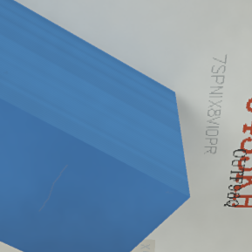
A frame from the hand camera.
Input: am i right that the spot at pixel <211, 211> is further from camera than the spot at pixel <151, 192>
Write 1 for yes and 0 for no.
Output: 1
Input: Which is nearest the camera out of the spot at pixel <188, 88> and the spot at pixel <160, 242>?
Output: spot at pixel <188, 88>
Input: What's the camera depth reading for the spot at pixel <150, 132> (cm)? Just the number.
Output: 12.7
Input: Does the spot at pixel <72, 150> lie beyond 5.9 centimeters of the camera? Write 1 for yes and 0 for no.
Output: 1
